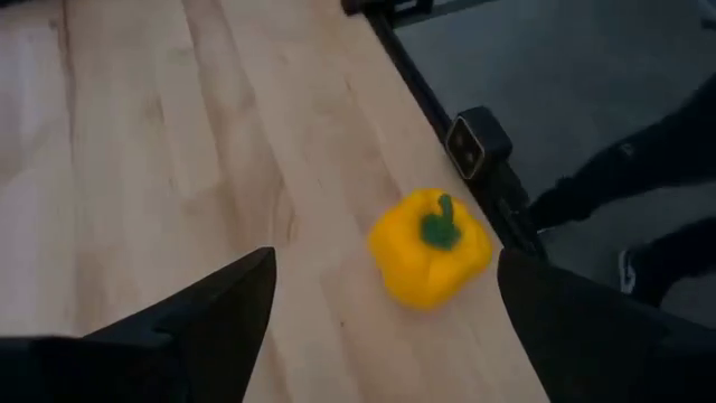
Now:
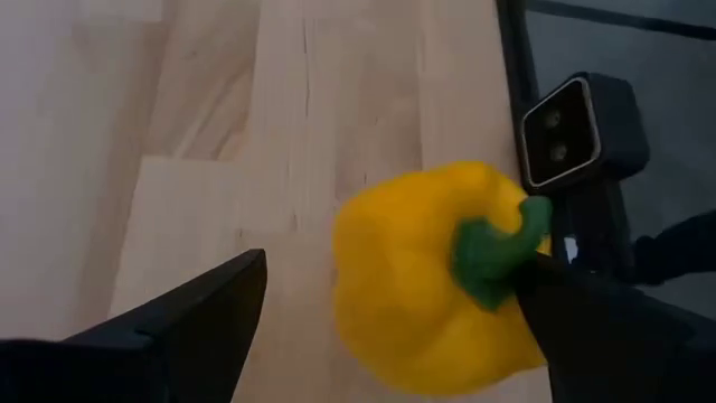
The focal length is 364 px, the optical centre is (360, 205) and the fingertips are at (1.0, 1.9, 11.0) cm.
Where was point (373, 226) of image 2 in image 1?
[386, 240]
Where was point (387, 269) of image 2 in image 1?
[398, 255]
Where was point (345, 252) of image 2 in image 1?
[379, 255]
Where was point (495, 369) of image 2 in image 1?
[461, 276]
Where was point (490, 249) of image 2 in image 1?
[438, 225]
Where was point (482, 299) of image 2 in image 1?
[443, 248]
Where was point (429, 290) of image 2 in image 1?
[418, 257]
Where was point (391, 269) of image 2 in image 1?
[399, 254]
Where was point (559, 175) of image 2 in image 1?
[474, 169]
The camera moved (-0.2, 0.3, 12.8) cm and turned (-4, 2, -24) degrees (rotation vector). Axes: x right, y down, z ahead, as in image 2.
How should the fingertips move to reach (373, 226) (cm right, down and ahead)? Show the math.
Same point in image 1: (386, 240)
Lens distortion: small, but the parallax is too slight for a reliable depth
Depth: about 10.4 cm
Right of the camera = (x - centre x) * depth / focal length = (373 - 360) * 10.4 / 364 = 0.4 cm
Down from the camera = (y - centre y) * depth / focal length = (226 - 205) * 10.4 / 364 = 0.6 cm
Offset = (right, down, depth) - fingertips = (0.4, 0.6, 10.4) - (1.0, 1.9, 11.0) = (-0.6, -1.3, -0.6) cm
If I closed now, would that point be between the fingertips? maybe
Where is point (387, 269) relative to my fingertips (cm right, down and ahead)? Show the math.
Same point in image 1: (398, 255)
Lens distortion: small
Corrected for the turn = (398, 255) rotated by (4, -2, 24) degrees = (367, 238)
Shift in y = 238 - 269 = -31 px
Pixels from centre = 238 - 205 = 33 px
Depth = (focal length * move down - pixels from centre * move ahead) / shift = (364 * 0.3 - 33 * 12.8) / (-31) = (109.2 - 422.4) / (-31) = -313.2 / (-31) = 10.1 cm
Right of the camera = (x - centre x) * depth / focal length = (387 - 360) * 10.1 / 364 = 0.7 cm
Down from the camera = (y - centre y) * depth / focal length = (269 - 205) * 10.1 / 364 = 1.8 cm
Offset = (right, down, depth) - fingertips = (0.7, 1.8, 10.1) - (1.0, 1.9, 11.0) = (-0.3, -0.1, -0.9) cm
If I closed now, would that point be between the fingertips? yes
